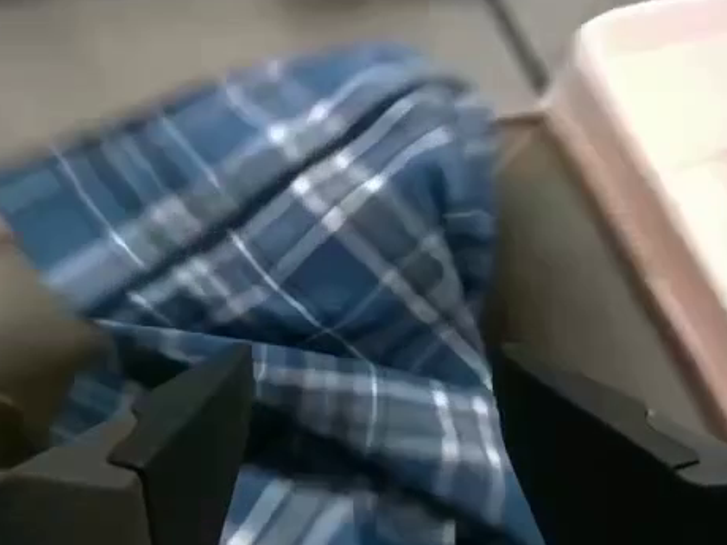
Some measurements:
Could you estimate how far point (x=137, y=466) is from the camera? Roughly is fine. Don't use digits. Two inches.
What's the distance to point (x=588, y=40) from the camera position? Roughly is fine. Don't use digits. Eight inches.
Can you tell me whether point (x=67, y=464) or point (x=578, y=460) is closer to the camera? Point (x=67, y=464).
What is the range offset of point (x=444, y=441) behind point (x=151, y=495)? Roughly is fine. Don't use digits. Four inches.
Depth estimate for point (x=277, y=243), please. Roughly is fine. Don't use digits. Seven inches.
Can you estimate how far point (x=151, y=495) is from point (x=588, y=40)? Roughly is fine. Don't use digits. Eight inches.
